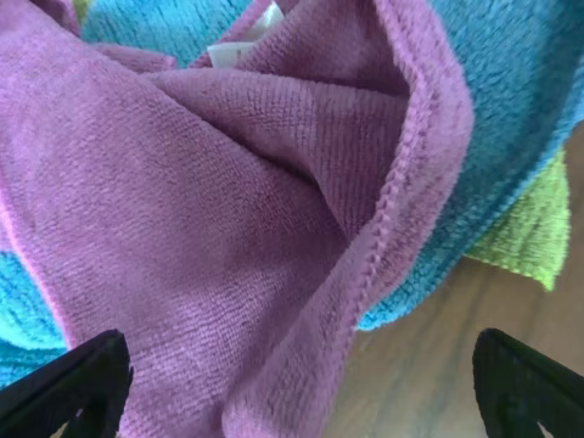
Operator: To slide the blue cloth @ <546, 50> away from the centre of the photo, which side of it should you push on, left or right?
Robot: left
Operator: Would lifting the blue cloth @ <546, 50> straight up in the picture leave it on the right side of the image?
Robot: yes
